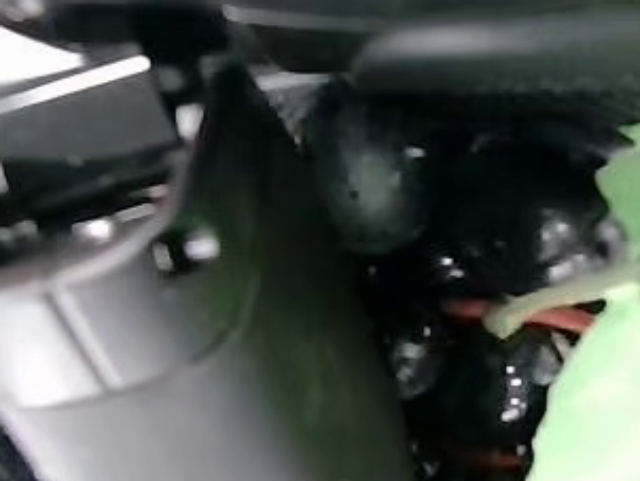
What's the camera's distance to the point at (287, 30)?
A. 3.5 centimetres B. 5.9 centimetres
B

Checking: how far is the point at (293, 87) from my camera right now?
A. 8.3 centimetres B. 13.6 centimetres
A

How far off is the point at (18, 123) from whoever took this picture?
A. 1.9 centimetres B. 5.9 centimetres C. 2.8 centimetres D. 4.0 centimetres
B

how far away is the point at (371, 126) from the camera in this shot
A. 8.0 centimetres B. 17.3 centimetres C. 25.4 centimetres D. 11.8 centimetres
A

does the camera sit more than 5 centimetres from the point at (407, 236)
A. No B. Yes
B

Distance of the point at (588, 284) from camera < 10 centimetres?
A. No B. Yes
B

